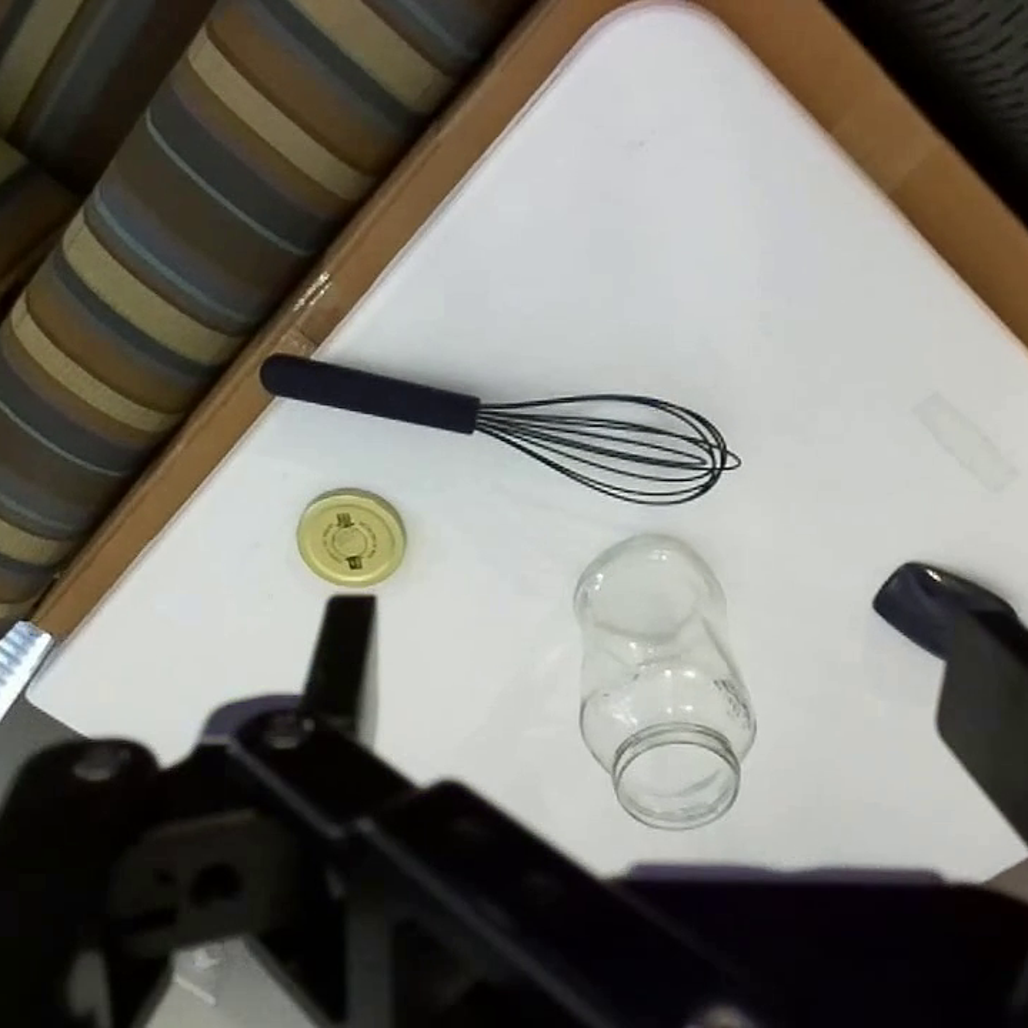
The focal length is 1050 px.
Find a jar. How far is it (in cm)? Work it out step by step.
Position in the image: (673, 701)
Edge pixels: (580, 704), (735, 663)
Apparent size = √((735 - 580)² + (704 - 663)²) = 160 px
Real size ≈ 8.3 cm
Depth = focal length · real size / apparent size = 1050 · 8.3 / 160 = 54.5 cm
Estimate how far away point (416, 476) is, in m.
0.625
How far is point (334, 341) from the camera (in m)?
0.583
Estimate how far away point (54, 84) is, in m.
0.759
